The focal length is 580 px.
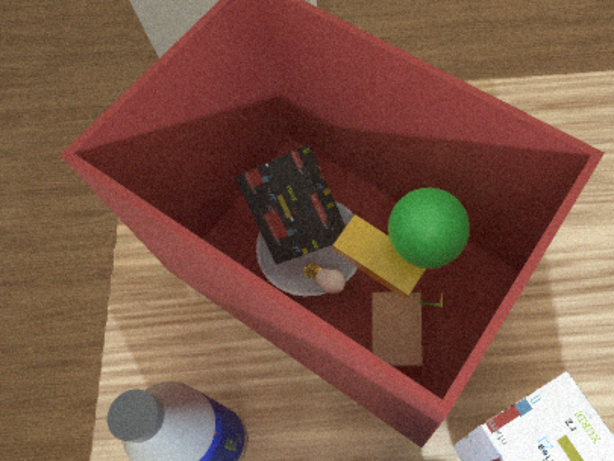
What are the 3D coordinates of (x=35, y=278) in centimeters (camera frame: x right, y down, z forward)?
(-67.8, 12.0, 155.0)

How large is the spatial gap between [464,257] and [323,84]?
219 mm

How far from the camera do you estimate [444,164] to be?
48.9 centimetres

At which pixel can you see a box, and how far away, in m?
(291, 205), 0.530 m

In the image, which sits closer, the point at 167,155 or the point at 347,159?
the point at 167,155

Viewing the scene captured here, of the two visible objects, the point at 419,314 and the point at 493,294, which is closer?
the point at 419,314

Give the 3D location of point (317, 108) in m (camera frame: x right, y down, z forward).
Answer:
(0.010, -0.116, 0.557)

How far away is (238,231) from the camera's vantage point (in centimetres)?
61.4

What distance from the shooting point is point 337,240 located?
0.50 meters

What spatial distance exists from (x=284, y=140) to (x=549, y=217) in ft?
1.01

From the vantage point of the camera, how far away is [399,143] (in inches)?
20.09

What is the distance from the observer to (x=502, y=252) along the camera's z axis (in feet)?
1.80

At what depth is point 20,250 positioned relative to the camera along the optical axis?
1588mm

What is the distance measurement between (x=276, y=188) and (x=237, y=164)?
0.257 feet

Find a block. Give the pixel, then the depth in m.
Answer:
(376, 257), 0.496 m

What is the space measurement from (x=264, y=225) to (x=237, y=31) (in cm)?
17.1

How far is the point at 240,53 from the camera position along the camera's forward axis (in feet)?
1.64

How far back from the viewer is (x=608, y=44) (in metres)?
1.66
